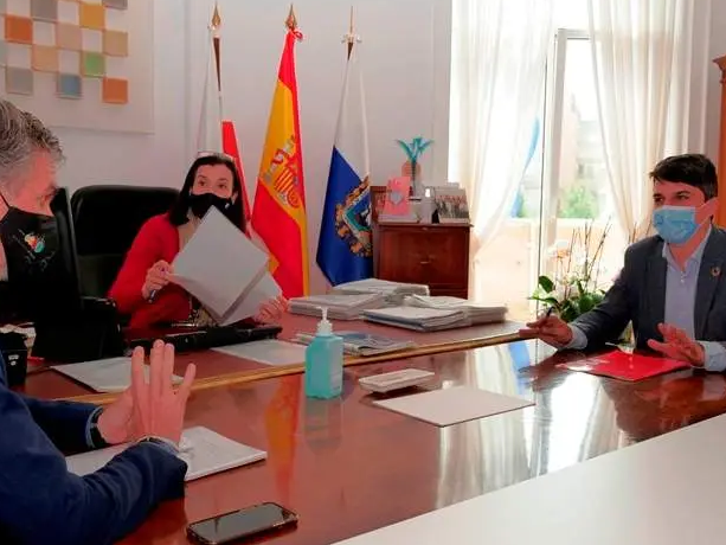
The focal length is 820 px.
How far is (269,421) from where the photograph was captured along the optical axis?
1.45m

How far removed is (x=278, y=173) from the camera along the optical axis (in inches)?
159

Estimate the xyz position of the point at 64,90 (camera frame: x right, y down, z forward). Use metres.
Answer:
(-1.36, -0.83, 3.65)

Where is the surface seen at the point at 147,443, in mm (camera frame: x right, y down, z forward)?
(-291, 231, 1093)

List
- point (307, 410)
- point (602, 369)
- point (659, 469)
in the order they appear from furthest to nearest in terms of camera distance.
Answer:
point (602, 369)
point (307, 410)
point (659, 469)

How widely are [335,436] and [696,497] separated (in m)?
0.55

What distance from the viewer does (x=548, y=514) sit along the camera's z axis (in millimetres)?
1075

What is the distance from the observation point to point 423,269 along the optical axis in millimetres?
4072

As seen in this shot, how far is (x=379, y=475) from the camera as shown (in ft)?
3.92

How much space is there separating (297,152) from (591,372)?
2.44 meters

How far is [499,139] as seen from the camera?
4.79 m

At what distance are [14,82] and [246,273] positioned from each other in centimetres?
204

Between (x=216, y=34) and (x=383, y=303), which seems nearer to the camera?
(x=383, y=303)

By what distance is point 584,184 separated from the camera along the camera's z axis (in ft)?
16.8

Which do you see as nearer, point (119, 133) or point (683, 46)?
point (119, 133)

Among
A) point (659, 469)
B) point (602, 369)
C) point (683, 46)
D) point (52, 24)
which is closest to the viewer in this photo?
point (659, 469)

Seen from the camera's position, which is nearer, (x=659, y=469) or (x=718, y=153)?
(x=659, y=469)

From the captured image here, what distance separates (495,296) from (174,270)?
3263 millimetres

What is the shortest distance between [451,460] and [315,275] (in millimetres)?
3248

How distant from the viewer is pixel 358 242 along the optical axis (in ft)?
13.9

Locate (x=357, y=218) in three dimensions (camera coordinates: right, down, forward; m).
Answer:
(-0.03, -0.28, 4.26)

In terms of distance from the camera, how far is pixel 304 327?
2405 millimetres

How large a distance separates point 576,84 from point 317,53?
5.40 feet
